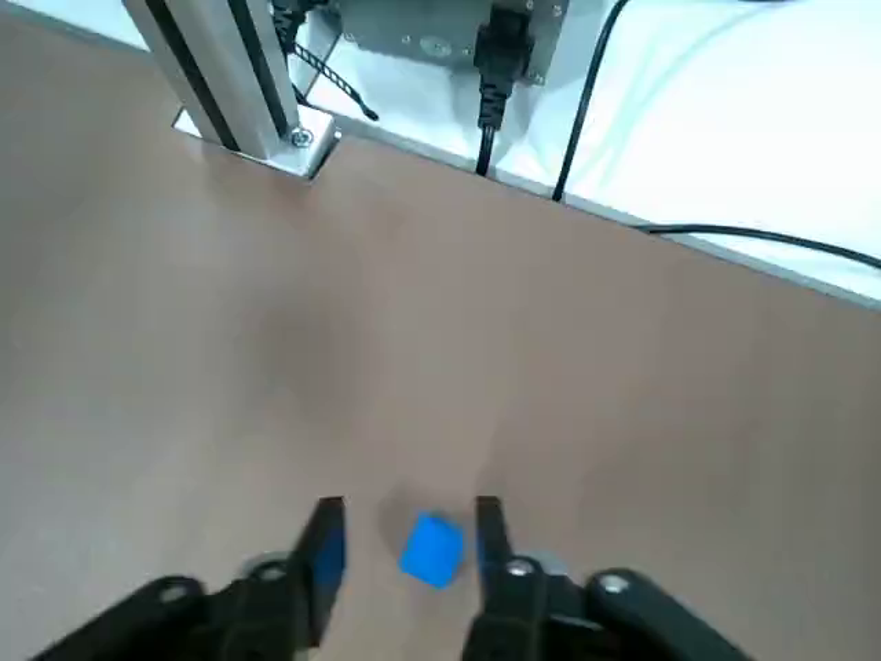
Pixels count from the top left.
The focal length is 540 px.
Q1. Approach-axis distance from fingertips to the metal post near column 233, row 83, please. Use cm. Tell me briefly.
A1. About 8.2 cm, forward only.

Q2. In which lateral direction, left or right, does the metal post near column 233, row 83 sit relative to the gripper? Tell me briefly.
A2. Left, as far as I can tell.

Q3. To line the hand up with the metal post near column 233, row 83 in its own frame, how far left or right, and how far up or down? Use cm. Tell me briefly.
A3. Move 7.9 cm to the left and 15.0 cm up.

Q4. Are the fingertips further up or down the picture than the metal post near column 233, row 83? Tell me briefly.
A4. The fingertips are further down in the picture.

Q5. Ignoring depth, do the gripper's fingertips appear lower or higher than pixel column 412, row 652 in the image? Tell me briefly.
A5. The gripper's fingertips are higher in the image.

